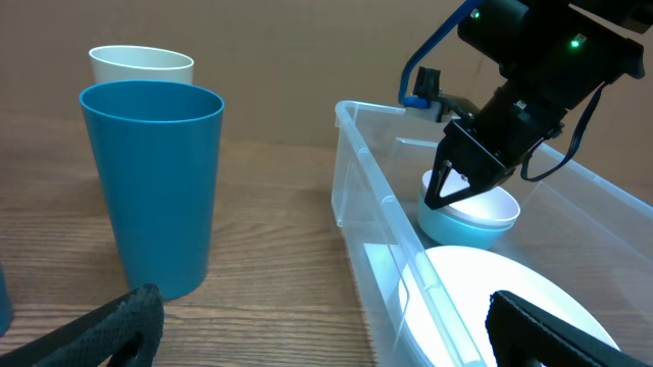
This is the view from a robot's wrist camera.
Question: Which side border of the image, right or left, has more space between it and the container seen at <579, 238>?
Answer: left

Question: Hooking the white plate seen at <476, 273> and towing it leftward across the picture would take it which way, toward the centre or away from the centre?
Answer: toward the centre

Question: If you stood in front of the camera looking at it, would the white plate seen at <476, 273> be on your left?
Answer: yes

